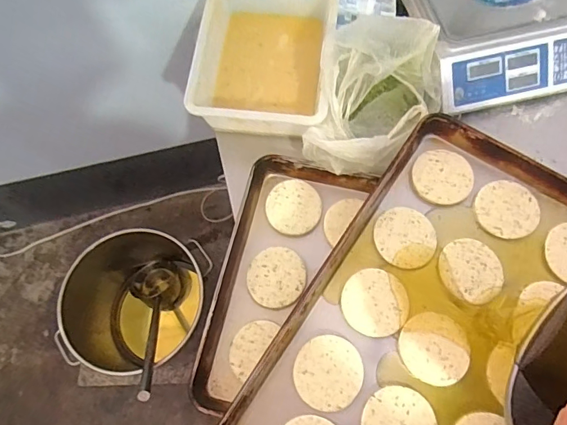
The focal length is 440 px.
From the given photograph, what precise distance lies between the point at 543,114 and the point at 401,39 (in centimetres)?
32.2

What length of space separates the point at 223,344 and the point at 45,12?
30.91 inches

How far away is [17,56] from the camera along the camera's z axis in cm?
97.1

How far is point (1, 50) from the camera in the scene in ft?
3.06

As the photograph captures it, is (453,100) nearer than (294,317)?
No

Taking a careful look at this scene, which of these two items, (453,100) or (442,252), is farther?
(453,100)

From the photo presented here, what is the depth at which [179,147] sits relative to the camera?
139.9 centimetres

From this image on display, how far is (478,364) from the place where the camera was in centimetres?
60.1

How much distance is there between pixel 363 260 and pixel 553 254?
0.28m

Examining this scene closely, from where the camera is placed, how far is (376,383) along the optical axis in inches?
23.95

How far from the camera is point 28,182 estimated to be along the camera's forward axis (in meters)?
1.36

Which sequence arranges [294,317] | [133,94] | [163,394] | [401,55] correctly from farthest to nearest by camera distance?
1. [163,394]
2. [133,94]
3. [401,55]
4. [294,317]

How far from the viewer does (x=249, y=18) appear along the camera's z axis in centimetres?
86.1

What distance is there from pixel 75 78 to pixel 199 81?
0.54 m

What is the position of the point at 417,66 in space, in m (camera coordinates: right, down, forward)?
(0.222, -0.244, 0.724)

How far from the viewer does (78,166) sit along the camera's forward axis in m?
1.35

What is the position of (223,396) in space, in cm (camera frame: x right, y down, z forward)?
(-8.8, 27.1, 65.7)

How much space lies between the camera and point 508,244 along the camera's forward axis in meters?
0.66

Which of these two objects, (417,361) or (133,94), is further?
(133,94)

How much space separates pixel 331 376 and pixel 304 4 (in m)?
0.68

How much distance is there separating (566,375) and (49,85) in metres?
1.19

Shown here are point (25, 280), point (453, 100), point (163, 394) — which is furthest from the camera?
point (25, 280)

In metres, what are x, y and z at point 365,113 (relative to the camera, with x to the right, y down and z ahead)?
(0.142, -0.172, 0.757)
